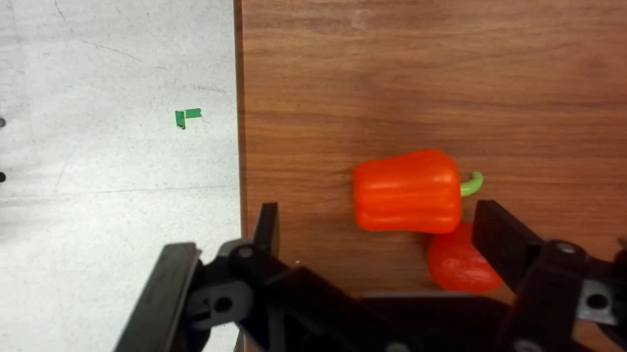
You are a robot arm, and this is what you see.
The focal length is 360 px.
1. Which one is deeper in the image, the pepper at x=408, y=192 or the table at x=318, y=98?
The table is deeper.
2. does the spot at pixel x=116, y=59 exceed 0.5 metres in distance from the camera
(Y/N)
Y
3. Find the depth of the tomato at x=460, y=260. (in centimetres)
It's roughly 20.3 centimetres from the lens.
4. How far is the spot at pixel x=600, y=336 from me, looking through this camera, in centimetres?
It's about 23.6 centimetres away.
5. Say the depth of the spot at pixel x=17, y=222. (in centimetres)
99.3 centimetres.
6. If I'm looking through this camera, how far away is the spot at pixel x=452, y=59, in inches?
It's roughly 8.5 inches from the lens.
